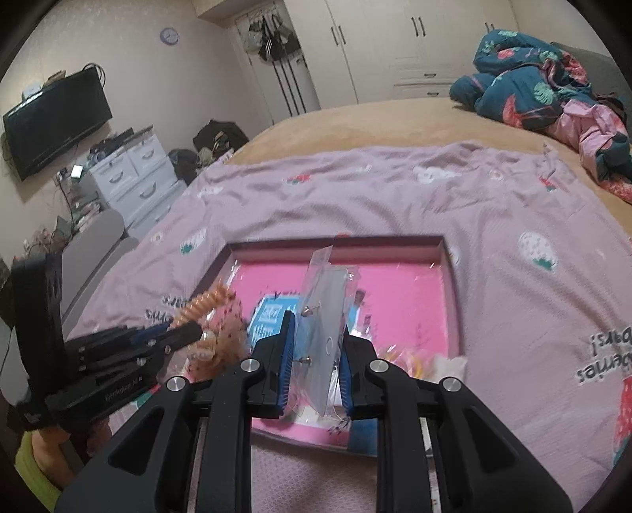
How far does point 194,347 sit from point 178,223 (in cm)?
42.0

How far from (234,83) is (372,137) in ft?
8.851

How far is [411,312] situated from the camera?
0.769 ft

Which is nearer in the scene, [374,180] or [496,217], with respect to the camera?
[496,217]

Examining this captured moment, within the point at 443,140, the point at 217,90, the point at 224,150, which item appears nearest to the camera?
the point at 443,140

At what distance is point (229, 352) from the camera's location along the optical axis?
0.221 metres

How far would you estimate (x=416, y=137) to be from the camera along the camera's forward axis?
0.619 metres

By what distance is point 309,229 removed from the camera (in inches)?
14.59

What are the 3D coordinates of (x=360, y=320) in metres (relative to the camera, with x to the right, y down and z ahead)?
(0.049, 0.063, 0.243)

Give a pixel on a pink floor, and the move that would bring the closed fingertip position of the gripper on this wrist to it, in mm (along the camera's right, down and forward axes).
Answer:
(395,292), offset (90, 0, 129)

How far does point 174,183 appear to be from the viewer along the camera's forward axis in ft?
4.498

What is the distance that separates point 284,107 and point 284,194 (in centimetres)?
303.7

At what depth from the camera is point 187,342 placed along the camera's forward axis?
0.548 feet

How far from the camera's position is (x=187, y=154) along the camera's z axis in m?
1.523

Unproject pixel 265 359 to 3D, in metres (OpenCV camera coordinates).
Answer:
(-0.018, 0.037, 0.083)

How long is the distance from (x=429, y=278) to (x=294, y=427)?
0.214 m

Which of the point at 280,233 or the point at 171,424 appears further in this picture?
the point at 280,233

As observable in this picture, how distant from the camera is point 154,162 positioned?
3.943 ft
